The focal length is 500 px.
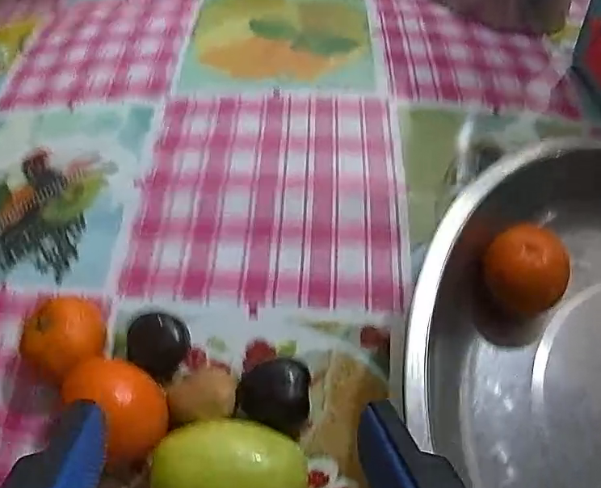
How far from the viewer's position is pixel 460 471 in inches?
6.18

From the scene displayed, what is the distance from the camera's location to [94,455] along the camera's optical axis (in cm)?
9.9

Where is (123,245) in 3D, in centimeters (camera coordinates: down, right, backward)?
(0.0, -8.0, -21.7)

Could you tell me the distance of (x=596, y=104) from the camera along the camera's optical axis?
26.6 cm

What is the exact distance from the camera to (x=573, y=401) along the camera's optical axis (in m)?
0.18

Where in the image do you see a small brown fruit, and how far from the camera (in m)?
(203,393), 0.163 m

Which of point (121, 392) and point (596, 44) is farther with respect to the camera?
point (596, 44)

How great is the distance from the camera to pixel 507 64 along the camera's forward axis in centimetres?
28.0

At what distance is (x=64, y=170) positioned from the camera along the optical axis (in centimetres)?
24.3

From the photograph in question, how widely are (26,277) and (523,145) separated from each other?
262 mm

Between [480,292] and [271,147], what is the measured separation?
0.12 m

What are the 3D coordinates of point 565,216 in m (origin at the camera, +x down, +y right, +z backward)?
(-0.015, 0.128, -0.213)

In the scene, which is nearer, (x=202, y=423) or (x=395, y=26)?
(x=202, y=423)

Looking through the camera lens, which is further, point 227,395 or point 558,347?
point 558,347

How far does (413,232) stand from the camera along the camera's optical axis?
0.713 ft

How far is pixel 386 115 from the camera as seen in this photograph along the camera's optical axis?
0.26 metres

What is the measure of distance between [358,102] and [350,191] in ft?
0.20

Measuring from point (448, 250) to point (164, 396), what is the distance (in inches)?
4.54
